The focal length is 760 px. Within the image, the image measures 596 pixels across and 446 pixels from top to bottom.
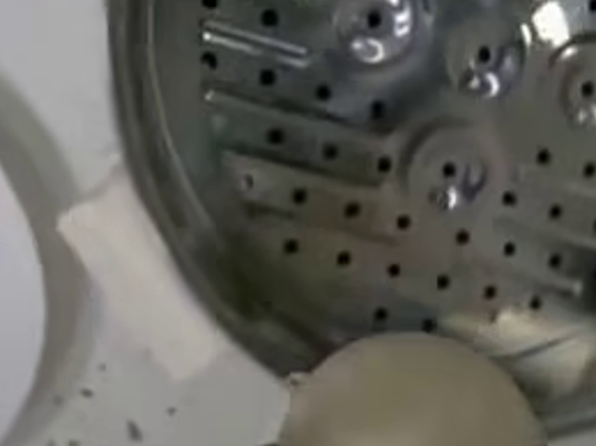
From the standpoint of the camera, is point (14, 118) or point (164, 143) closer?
point (164, 143)

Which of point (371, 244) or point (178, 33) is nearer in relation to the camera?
point (178, 33)

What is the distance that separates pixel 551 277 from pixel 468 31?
12.2cm

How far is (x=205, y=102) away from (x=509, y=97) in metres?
0.13

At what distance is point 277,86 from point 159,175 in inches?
3.14

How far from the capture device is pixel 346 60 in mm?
328

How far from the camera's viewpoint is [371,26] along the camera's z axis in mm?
325

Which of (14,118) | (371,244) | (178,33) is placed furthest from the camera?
(14,118)

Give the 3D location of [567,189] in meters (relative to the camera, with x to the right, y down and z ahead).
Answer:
(0.127, -0.016, 0.345)

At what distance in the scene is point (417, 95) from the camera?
0.33 meters

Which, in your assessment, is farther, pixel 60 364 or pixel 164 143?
pixel 60 364

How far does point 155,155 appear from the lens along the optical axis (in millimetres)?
282

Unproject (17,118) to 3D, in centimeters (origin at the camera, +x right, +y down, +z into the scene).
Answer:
(-16.3, -6.0, 46.7)

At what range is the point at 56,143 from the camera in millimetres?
472

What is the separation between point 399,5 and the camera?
12.73 inches

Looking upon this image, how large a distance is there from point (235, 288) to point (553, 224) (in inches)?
6.21

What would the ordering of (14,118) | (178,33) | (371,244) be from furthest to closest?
(14,118)
(371,244)
(178,33)

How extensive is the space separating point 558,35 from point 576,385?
153mm

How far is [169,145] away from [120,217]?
0.179 feet

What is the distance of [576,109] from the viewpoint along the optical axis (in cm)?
33.7

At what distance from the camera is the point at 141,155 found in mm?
268

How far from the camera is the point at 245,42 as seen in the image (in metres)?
0.33

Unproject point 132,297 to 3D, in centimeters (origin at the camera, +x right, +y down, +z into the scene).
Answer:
(-6.3, 2.9, 29.5)
